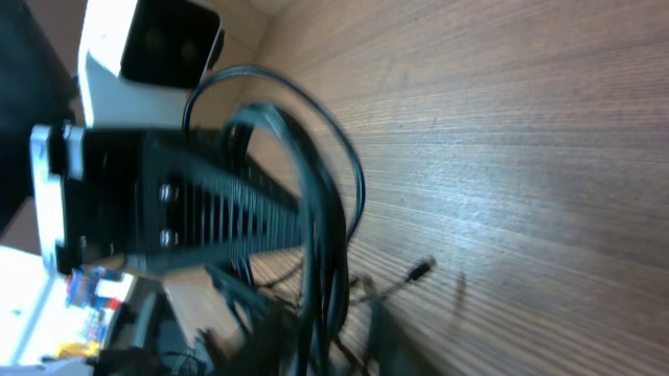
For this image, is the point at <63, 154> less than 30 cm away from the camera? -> yep
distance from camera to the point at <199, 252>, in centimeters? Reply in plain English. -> The depth of the point at <199, 252> is 14.6 cm.
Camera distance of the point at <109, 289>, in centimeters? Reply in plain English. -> The camera sees the point at <109, 289> at a depth of 170.9 cm.
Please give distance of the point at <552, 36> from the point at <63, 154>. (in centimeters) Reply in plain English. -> The straight-line distance between the point at <552, 36> and the point at <63, 154> is 32.3 cm.
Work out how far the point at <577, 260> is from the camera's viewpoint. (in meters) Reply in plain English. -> Along the camera's viewing axis, the point at <577, 260> is 0.198 m out.
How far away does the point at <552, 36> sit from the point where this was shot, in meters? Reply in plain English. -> In camera coordinates, the point at <552, 36> has a depth of 0.259 m.
